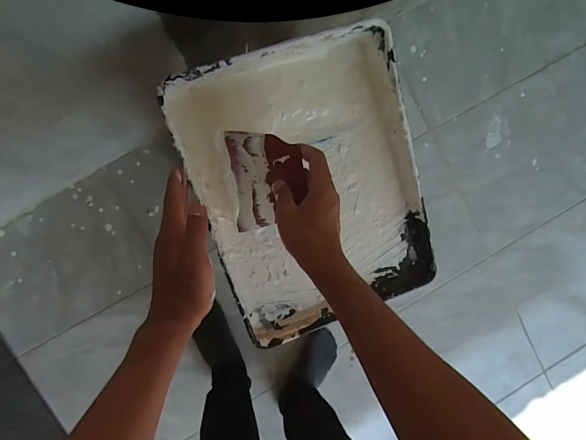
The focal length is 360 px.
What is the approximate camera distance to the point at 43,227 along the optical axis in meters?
0.854

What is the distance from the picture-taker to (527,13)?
3.172ft

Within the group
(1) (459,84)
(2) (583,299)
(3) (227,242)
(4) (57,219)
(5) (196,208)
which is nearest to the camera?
(5) (196,208)

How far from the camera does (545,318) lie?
1.057 metres

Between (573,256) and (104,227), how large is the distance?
1277mm

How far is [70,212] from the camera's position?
86.3cm

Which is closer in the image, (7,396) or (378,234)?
(378,234)

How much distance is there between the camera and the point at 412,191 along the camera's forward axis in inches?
19.16

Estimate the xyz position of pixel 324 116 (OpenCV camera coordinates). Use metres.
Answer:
(0.042, -0.139, 0.488)

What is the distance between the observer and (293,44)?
0.404 meters

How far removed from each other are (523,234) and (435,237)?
9.79 inches

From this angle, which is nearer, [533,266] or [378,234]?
[378,234]

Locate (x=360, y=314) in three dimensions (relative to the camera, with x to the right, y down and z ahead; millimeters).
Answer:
(59, 83, 321)

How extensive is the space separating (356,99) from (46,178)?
2.188ft

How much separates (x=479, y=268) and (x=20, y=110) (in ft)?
3.487

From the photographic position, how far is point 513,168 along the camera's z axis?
39.67 inches

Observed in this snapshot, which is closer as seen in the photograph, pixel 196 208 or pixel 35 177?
pixel 196 208

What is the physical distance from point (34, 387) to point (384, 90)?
3.428 ft

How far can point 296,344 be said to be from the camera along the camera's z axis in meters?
0.955

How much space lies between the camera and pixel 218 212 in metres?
0.471

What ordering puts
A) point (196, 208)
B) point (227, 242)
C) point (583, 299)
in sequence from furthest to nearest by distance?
point (583, 299) > point (227, 242) > point (196, 208)

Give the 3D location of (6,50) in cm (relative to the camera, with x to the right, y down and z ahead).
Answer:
(-27.9, -16.5, 35.4)

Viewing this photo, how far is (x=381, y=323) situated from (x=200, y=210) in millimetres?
189
